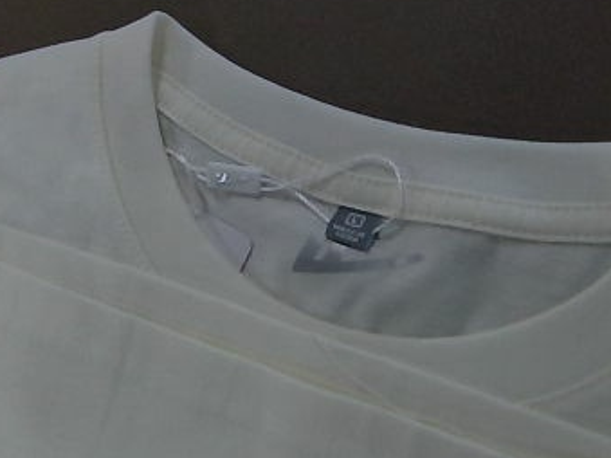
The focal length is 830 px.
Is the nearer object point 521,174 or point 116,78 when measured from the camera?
point 521,174

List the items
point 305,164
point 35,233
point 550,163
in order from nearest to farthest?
point 550,163
point 305,164
point 35,233

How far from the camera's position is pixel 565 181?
23.7 cm

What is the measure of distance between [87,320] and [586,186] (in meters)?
0.16

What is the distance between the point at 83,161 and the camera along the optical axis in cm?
27.6

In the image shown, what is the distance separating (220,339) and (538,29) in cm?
13.4

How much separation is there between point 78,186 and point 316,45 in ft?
0.30

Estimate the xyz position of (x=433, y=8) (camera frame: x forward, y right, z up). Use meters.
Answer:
(0.254, 0.040, 0.068)

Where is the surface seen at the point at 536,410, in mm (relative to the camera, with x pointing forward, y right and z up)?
(235, 64, -50)

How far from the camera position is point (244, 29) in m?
0.27

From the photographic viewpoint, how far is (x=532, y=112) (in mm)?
242

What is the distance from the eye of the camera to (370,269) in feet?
0.82

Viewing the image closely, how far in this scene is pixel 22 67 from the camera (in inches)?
11.20

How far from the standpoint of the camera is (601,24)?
0.785ft

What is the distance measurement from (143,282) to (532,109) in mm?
132

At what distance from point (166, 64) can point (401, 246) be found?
99 mm

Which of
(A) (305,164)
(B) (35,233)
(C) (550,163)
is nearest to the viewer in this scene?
(C) (550,163)

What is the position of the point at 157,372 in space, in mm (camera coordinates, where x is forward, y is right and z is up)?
(264, -46, -45)

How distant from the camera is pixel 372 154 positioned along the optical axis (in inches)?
9.95

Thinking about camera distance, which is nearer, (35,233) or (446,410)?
(446,410)

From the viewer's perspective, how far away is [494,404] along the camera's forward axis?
23.8 cm

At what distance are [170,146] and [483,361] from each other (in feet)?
0.39
